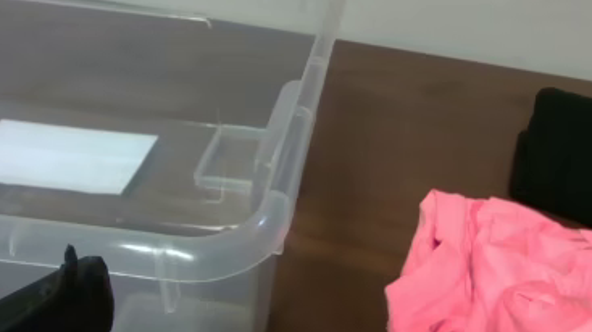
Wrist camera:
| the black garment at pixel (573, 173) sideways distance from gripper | 147 millimeters right |
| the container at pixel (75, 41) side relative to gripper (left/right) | Left |
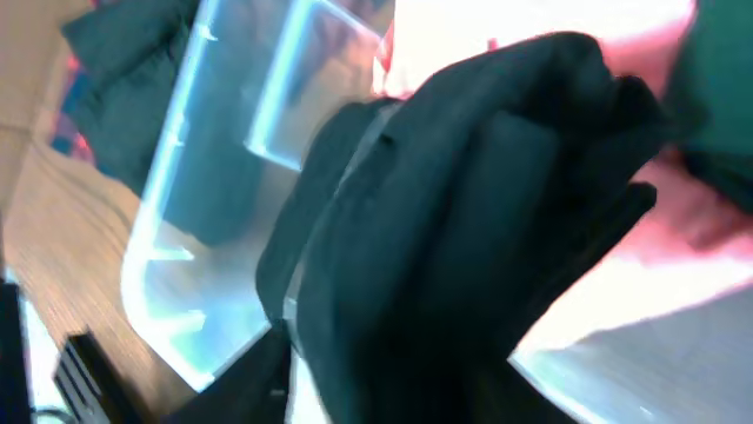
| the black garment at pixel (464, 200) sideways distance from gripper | 19 millimeters right |
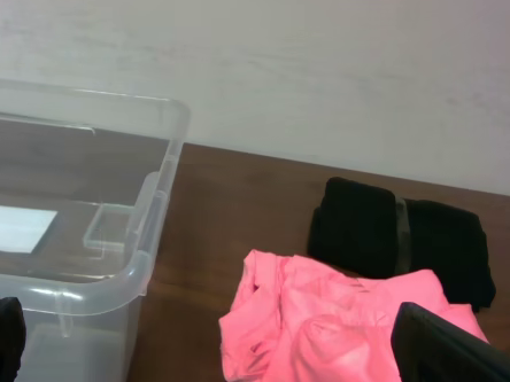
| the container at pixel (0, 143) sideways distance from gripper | 220 millimeters left |
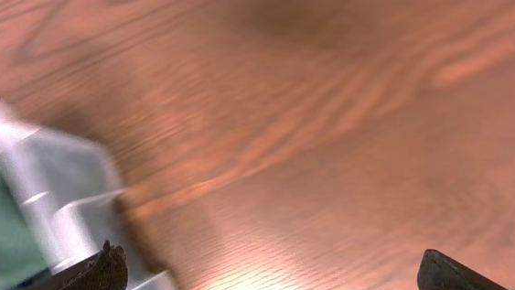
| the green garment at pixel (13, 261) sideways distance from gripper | 291 millimeters left |
